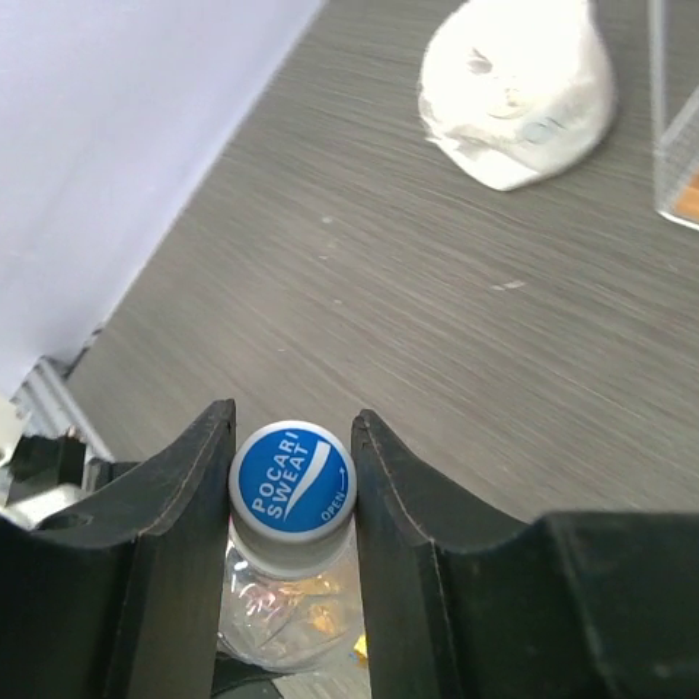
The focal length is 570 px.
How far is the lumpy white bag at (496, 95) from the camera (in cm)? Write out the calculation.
True size ~ 14.4 cm
Edges: (418, 95), (615, 95)
Apparent size = 615 - 418 = 197 px
Distance = focal length * true size / apparent size = 570 * 14.4 / 197 = 41.7 cm
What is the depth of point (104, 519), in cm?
7.4
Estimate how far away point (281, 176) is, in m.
0.64
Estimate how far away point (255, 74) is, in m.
0.77
